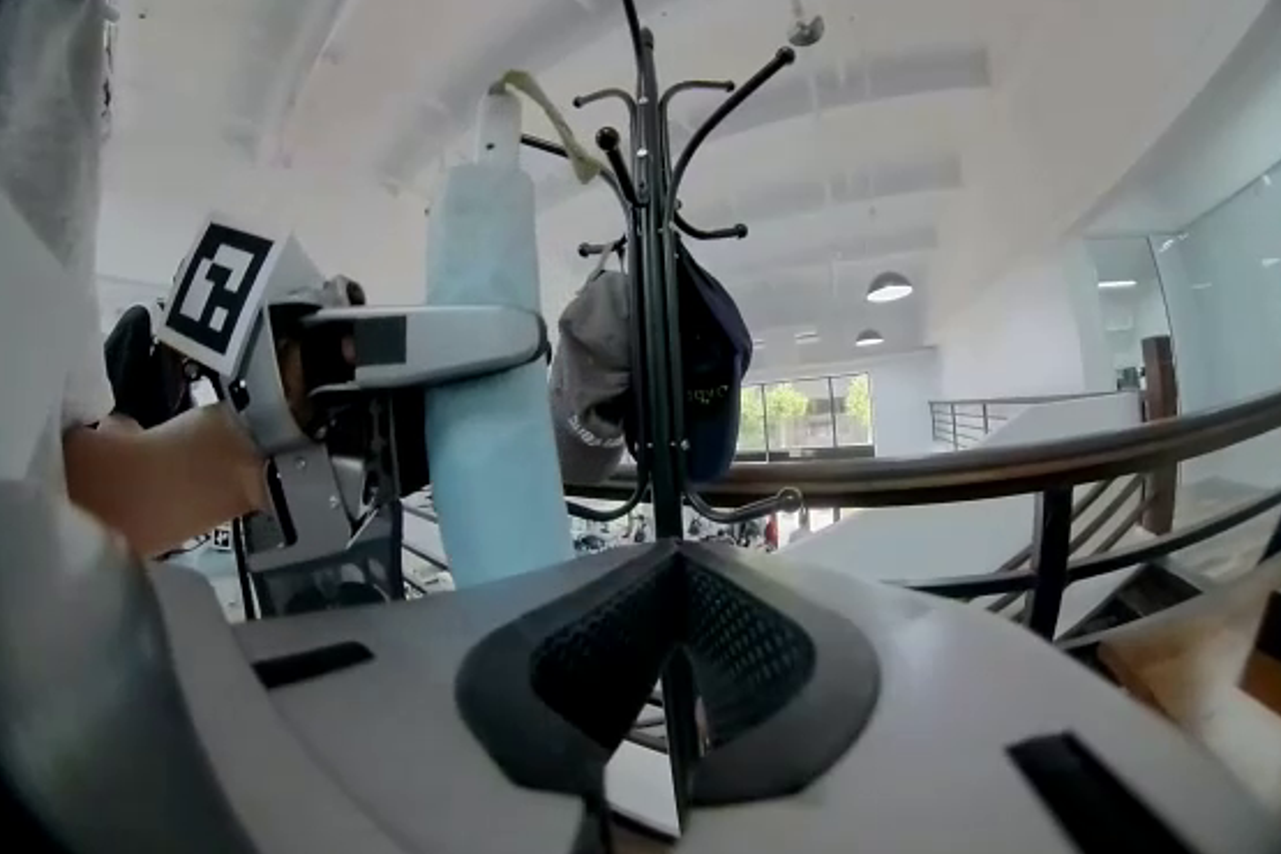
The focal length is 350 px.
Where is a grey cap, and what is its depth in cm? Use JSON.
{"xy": [594, 351], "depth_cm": 37.6}
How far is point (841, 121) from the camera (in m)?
2.523
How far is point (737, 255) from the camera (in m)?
4.489
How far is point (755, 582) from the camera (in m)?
0.080
